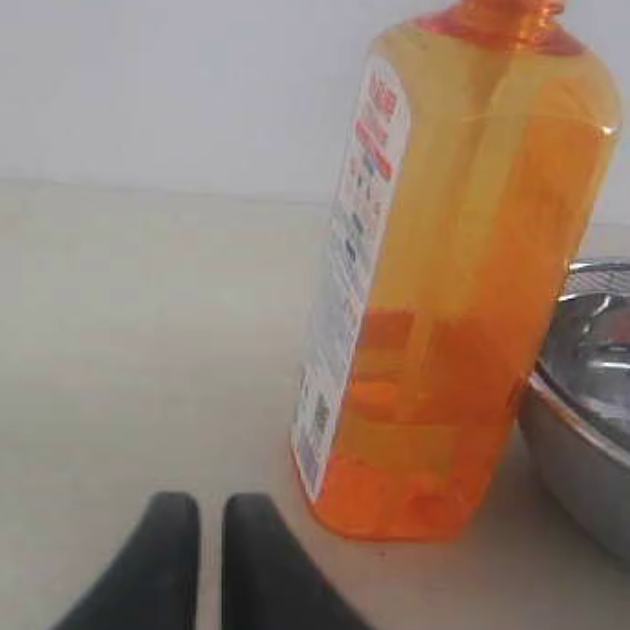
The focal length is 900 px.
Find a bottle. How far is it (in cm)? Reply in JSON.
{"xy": [486, 123], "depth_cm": 29.2}
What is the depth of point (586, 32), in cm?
61.5
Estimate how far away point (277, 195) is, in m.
0.675
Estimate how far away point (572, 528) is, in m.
0.406
